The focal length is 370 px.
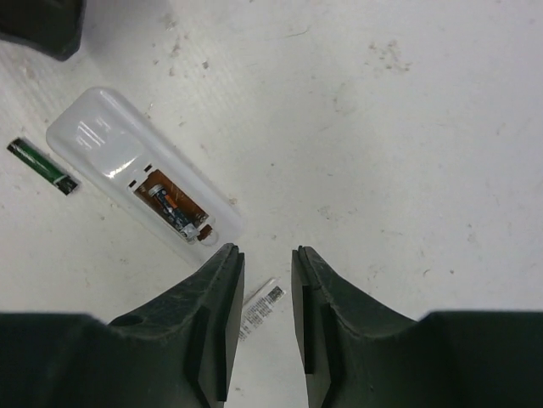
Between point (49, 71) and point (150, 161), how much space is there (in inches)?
3.12

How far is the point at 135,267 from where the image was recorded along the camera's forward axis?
0.858ft

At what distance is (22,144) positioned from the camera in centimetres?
22.0

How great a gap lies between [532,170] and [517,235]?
0.212ft

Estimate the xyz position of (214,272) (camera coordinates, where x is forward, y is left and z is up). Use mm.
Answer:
(107, 17, -20)

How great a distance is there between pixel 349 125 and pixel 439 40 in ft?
0.32

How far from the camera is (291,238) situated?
0.29 meters

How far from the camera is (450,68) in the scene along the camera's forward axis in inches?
11.49

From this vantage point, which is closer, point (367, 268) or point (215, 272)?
point (215, 272)

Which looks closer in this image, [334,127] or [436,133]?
[334,127]

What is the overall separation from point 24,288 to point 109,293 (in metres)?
0.05

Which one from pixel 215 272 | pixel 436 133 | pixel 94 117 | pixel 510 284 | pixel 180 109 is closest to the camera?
pixel 215 272

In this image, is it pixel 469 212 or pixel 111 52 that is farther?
pixel 469 212

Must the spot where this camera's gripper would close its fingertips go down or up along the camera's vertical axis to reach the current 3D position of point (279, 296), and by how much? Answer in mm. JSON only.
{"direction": "down", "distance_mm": 56}

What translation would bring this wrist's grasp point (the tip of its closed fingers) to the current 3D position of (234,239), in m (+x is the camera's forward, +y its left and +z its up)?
(0.128, 0.026, -0.008)

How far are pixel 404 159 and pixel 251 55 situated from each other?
0.15 m

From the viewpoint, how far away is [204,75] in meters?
0.24

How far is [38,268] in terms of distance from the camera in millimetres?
244

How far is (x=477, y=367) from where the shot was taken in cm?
3.1

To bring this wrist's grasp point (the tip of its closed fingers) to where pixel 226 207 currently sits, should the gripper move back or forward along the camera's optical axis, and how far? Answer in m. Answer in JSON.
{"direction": "forward", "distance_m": 0.120}

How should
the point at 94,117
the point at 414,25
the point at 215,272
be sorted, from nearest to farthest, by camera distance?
the point at 215,272 → the point at 94,117 → the point at 414,25

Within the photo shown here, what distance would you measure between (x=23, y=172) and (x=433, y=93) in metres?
0.30

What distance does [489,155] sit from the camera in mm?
323

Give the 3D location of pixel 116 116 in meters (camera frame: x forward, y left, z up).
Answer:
(0.221, 0.093, 0.053)

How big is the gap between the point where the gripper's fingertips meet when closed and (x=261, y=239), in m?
0.13

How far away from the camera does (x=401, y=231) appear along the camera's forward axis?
12.48 inches

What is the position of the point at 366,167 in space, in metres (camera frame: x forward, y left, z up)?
(0.292, -0.076, 0.029)
